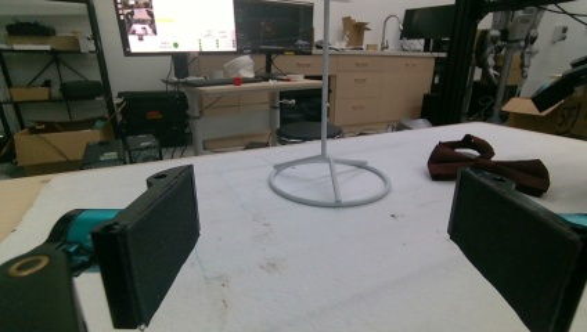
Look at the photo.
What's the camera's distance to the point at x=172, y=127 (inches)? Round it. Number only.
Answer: 101
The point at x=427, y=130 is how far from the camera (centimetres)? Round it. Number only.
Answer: 59
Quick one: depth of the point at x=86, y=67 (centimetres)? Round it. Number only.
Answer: 264
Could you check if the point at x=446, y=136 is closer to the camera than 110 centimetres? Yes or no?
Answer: Yes
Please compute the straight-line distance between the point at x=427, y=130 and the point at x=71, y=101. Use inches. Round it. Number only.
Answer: 117
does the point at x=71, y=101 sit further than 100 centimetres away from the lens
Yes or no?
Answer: Yes
